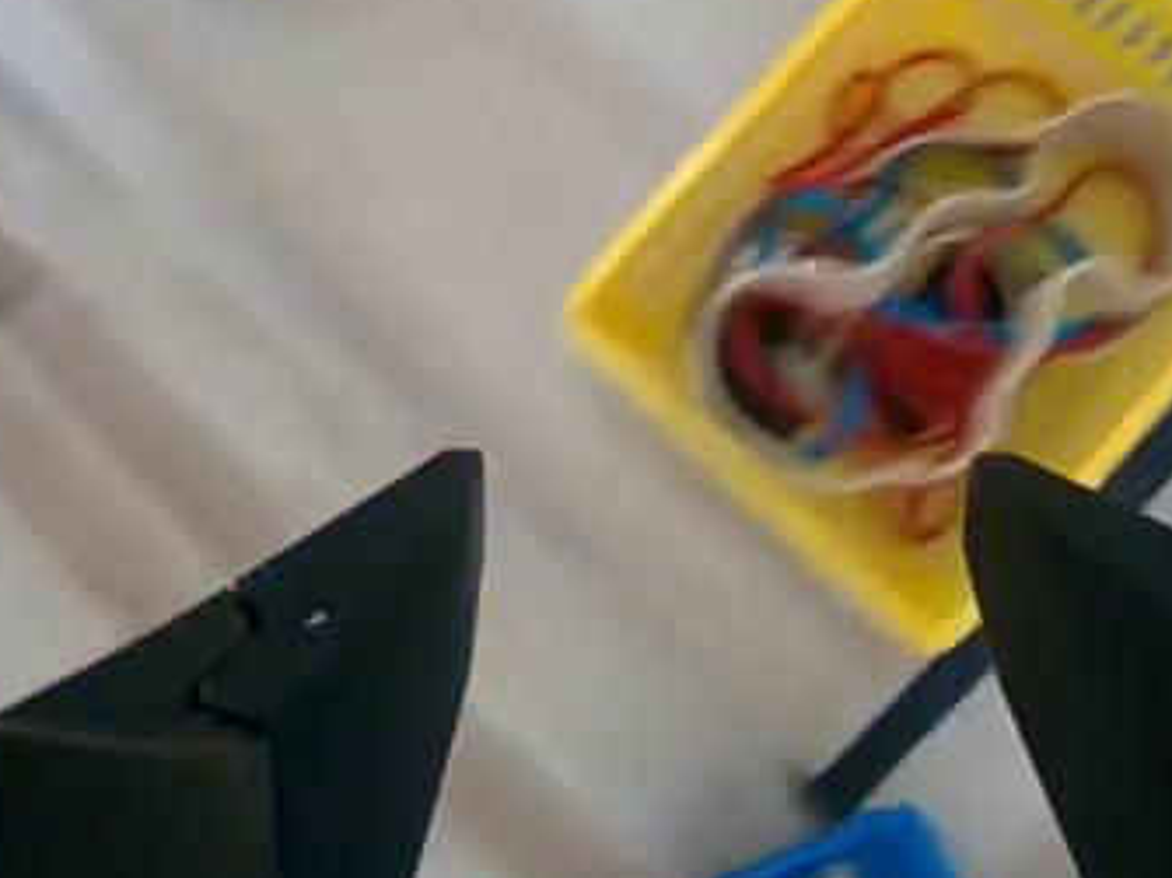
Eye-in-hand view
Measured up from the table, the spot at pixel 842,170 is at 4 cm.
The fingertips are 20 cm off the table.
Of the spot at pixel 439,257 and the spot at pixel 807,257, the spot at pixel 807,257 is higher.
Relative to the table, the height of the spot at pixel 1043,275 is 4 cm.
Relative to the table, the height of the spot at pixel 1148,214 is 3 cm.
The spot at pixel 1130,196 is 3 cm above the table.
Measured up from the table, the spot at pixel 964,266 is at 4 cm.
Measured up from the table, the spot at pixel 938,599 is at 5 cm.
